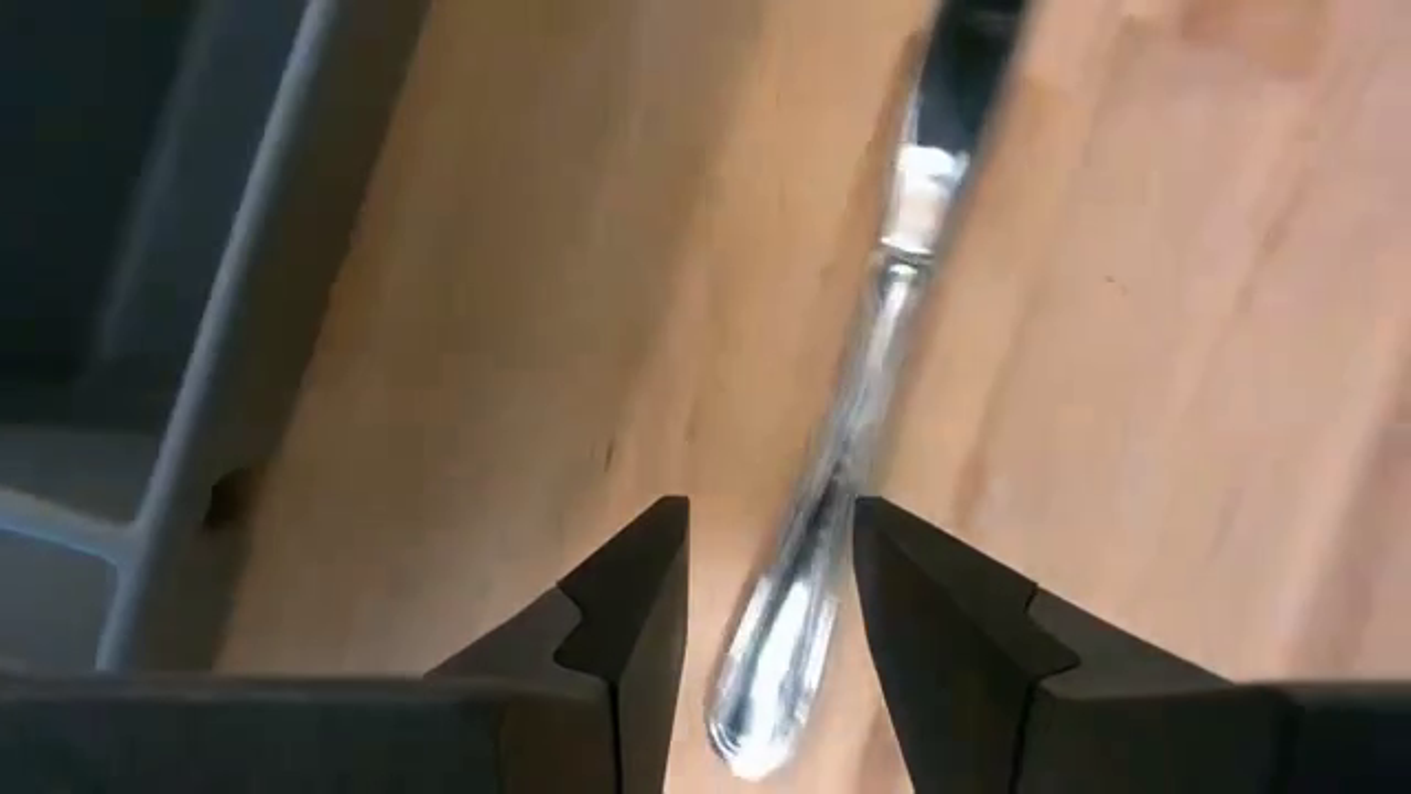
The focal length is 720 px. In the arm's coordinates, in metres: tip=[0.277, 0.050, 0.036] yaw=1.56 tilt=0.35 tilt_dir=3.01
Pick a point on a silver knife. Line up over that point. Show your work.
Silver knife: pixel (852, 422)
Going straight down, the gripper lands at: (751, 494)
Offset right in the picture ~ 0.021 m
Offset up in the picture ~ 0.015 m
Picture right, in the arm's axes = (cos(yaw), sin(yaw)) = (cos(1.56), sin(1.56)) = (0.011, 1.000)
Picture up, in the arm's axes = (-sin(yaw), cos(yaw)) = (-1.000, 0.011)
Move = offset right * picture right + offset up * picture up = 0.021 * (0.011, 1.000) + 0.015 * (-1.000, 0.011) = (-0.015, 0.021) m
New position = tip + move = (0.277, 0.050) + (-0.015, 0.021) = (0.262, 0.071) m
Length of the move = sqrt((-0.015)**2 + 0.021**2) = 0.026 m
Lined up before moving (within 0.02 m)? 0.026 >= 0.02, so no
